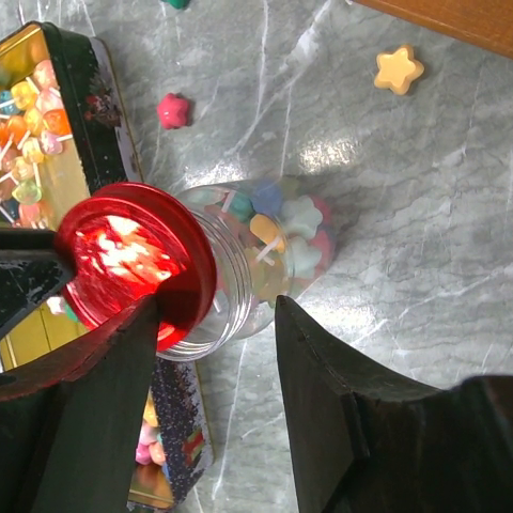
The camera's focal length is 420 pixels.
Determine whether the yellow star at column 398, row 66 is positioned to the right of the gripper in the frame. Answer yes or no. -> yes
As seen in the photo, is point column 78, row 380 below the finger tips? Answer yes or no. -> Yes.
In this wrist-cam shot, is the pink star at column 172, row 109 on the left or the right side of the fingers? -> From what I can see, left.
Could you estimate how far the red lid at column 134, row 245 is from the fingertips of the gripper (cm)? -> 3.5 cm in a straight line.
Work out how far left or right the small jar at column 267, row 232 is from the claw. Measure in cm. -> Roughly 2.4 cm right.
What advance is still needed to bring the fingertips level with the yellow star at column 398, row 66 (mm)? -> Still 126 mm.
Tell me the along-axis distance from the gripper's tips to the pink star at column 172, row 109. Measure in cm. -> Looks like 17.3 cm.
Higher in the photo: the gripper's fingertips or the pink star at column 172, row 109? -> The pink star at column 172, row 109 is higher in the photo.
